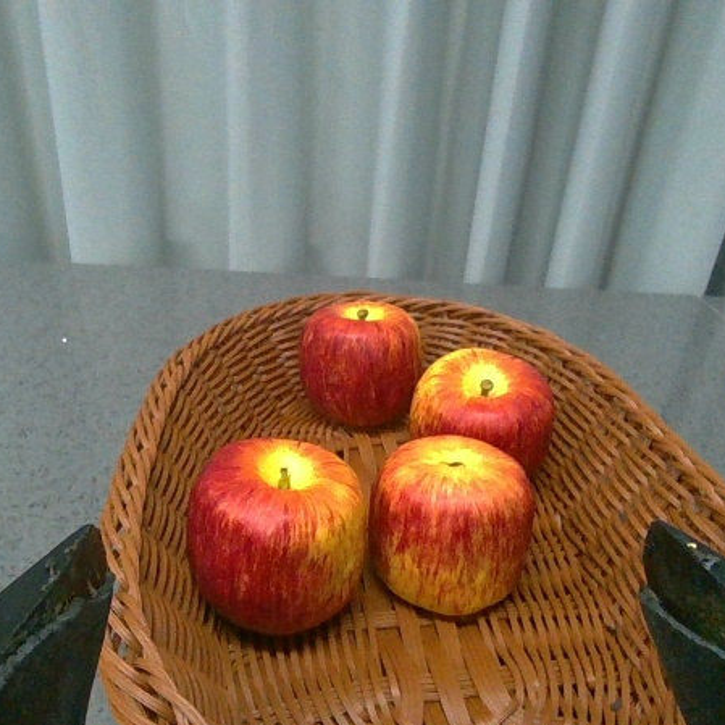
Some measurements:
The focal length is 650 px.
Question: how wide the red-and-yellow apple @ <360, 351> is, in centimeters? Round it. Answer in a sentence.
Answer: Width-wise, the red-and-yellow apple @ <360, 351> comes in at 7 cm.

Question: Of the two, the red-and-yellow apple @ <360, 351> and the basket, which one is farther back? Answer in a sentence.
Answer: Of the two, the red-and-yellow apple @ <360, 351> and the basket, the farther is the red-and-yellow apple.

